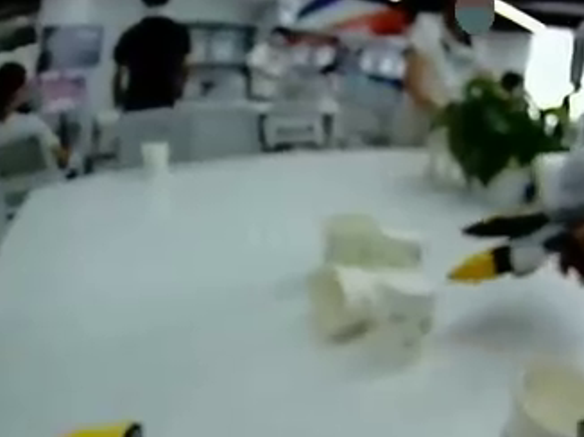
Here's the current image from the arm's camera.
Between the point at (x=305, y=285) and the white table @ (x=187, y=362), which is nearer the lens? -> white table @ (x=187, y=362)
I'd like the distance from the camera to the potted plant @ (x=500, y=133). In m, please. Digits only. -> 0.786
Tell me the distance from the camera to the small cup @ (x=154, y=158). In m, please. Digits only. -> 0.991
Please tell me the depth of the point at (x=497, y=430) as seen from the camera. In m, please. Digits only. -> 0.265
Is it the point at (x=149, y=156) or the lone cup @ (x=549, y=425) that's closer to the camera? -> lone cup @ (x=549, y=425)
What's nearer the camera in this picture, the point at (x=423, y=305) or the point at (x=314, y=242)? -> point at (x=423, y=305)
